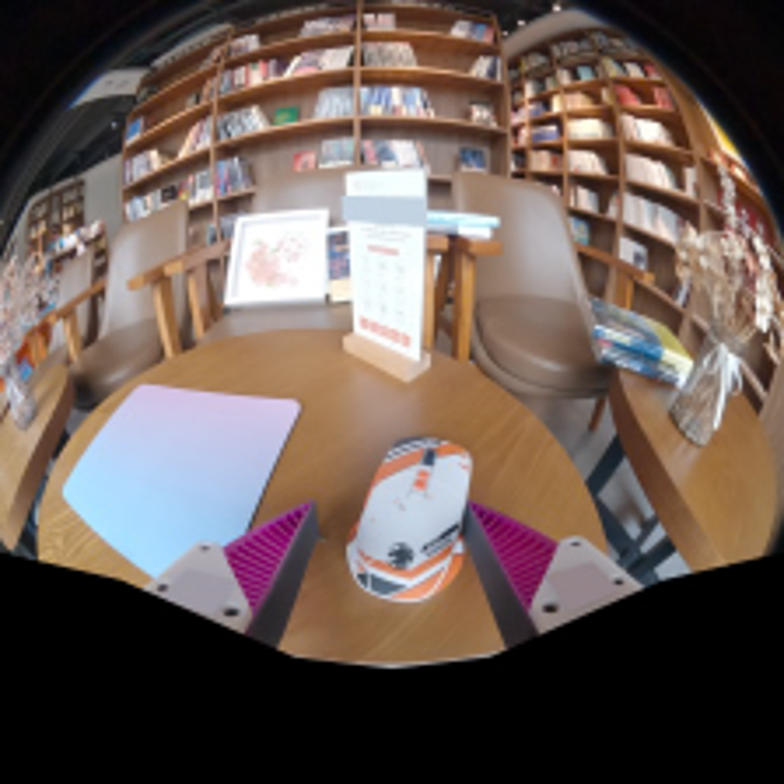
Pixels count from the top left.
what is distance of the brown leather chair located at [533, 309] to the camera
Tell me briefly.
Its depth is about 76.1 centimeters.
